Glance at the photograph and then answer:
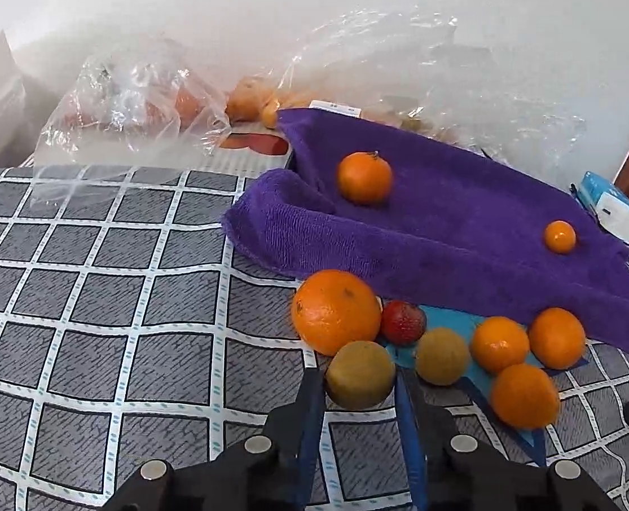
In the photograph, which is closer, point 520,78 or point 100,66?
point 100,66

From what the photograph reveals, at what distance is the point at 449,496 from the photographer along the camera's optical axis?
0.057 m

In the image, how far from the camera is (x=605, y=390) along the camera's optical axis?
0.159m

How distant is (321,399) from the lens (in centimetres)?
10.1

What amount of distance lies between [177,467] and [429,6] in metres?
0.524

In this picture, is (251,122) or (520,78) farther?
(520,78)

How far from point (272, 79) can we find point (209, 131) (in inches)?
6.34

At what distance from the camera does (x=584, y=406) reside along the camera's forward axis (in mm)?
148

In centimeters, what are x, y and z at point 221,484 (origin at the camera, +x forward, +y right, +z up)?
(6.1, -2.2, -4.8)

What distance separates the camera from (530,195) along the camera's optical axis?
33.8 centimetres

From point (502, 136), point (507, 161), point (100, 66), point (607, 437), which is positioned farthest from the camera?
point (502, 136)

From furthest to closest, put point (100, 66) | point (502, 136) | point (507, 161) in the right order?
point (502, 136), point (507, 161), point (100, 66)

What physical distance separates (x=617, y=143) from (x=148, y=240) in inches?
30.50

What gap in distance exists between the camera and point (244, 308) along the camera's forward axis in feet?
0.541

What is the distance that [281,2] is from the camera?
1.172 feet

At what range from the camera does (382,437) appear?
0.125m

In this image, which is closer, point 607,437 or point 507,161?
point 607,437

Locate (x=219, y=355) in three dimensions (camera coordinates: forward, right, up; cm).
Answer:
(13.9, -4.1, -4.1)

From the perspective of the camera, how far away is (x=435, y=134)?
36.7cm

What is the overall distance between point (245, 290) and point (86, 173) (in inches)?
6.48

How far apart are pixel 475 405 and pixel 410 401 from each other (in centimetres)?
8.0

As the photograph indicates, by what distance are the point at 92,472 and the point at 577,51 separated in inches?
28.07

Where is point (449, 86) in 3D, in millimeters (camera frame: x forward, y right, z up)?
(390, 167, 224)
